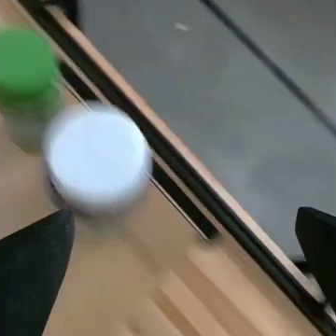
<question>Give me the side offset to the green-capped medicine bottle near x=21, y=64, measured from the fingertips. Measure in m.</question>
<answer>0.095 to the left</answer>
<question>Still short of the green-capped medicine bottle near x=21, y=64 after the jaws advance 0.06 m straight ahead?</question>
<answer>yes</answer>
